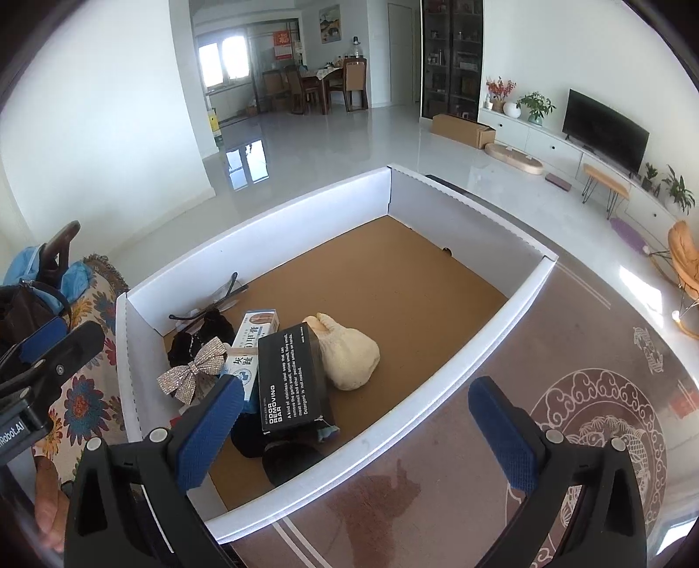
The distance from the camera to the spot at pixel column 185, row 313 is 33.6 cm.
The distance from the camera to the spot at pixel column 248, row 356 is 25.3 cm.
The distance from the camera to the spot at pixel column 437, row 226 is 40.6 cm.
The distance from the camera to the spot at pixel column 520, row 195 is 160.8 cm.
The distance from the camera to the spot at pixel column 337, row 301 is 36.1 cm.
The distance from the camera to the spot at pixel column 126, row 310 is 24.0 cm.
